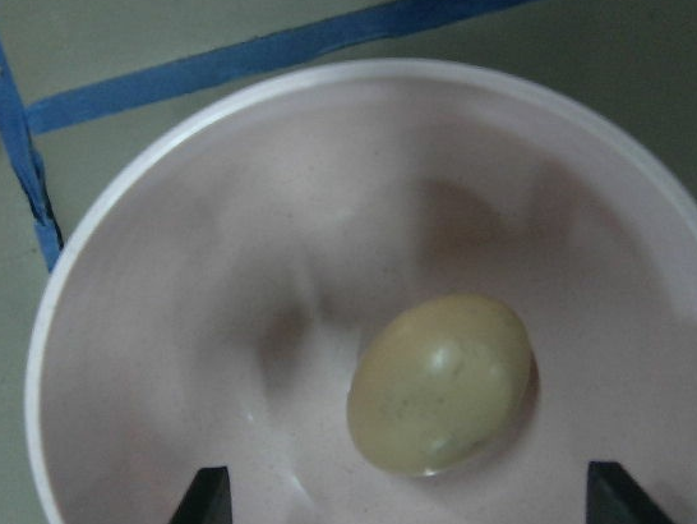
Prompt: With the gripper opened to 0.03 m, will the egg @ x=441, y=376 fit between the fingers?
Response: no

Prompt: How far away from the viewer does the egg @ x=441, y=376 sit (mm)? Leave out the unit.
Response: 150

